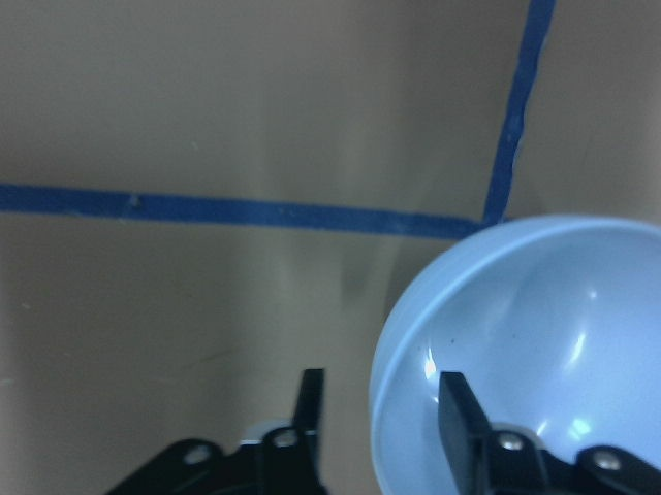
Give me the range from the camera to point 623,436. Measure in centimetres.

18.8 centimetres

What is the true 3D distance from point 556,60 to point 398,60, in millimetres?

63 millimetres

